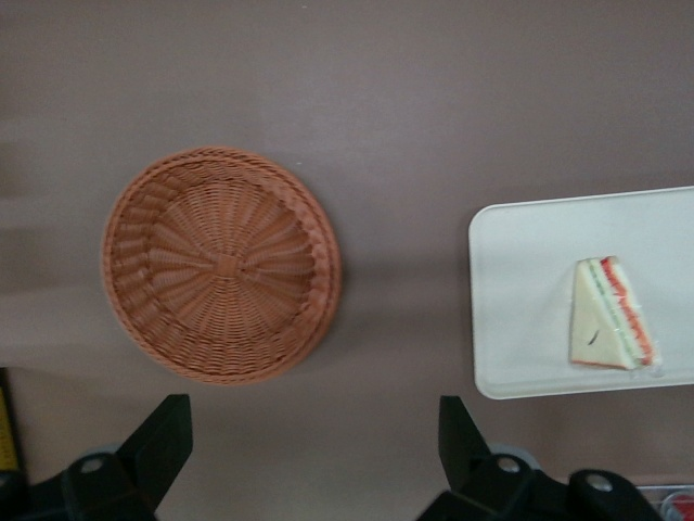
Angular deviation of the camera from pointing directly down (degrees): 10 deg
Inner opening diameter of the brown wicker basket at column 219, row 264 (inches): 10.8 inches
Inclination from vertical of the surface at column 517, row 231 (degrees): 90 deg
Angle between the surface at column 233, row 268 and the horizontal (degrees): 1 deg
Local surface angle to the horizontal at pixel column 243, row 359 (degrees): 50 deg
